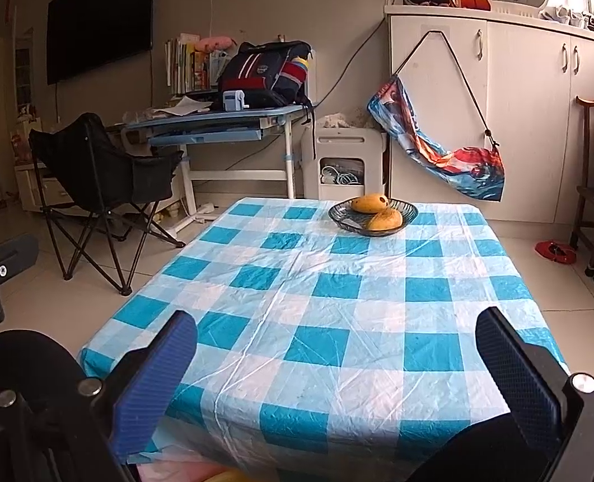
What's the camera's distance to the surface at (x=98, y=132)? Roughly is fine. 96 centimeters.
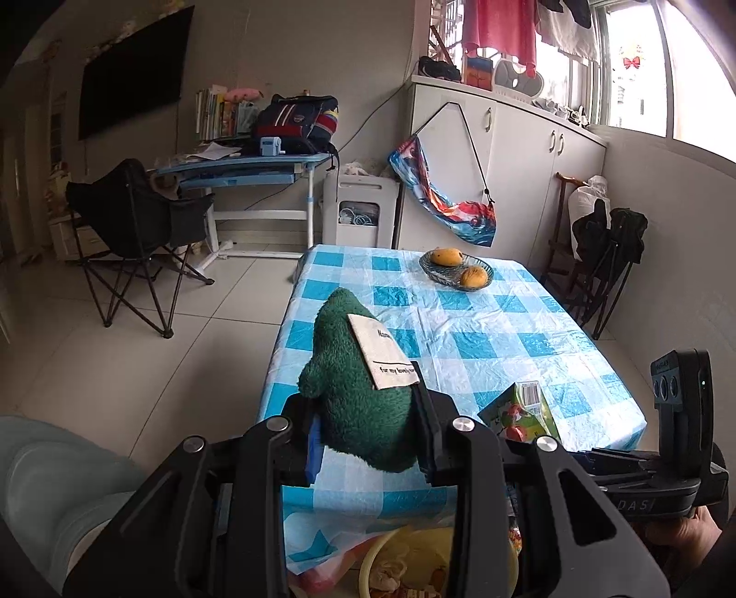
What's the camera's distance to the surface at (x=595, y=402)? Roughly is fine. 26 centimeters.
